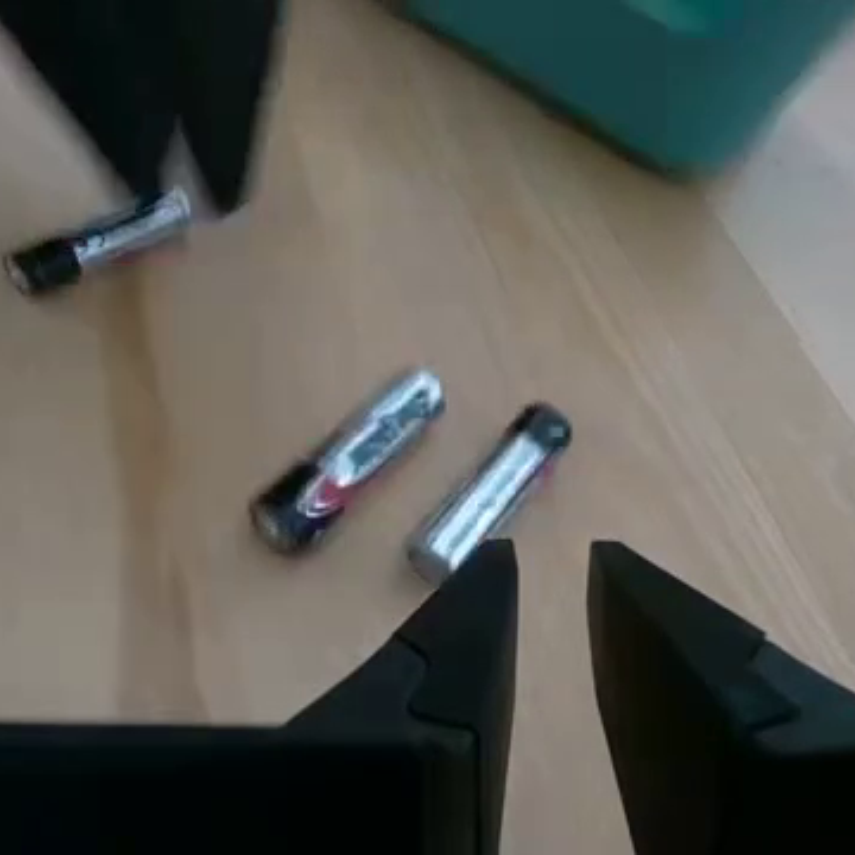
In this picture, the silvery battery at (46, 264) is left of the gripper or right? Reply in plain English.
To grasp the silvery battery at (46, 264), the jaws have to slide left.
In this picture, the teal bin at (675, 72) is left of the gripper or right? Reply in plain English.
To grasp the teal bin at (675, 72), the jaws have to slide right.
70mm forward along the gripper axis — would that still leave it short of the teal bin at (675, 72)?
yep
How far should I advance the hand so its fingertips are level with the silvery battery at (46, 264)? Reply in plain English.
Projected onto the approach axis, the distance from the fingertips to the silvery battery at (46, 264) comes to 7.8cm.
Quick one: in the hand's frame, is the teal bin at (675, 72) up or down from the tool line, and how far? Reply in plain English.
The up/down move of the end effector in its own frame that lines it up with the teal bin at (675, 72) is 7.7cm up.
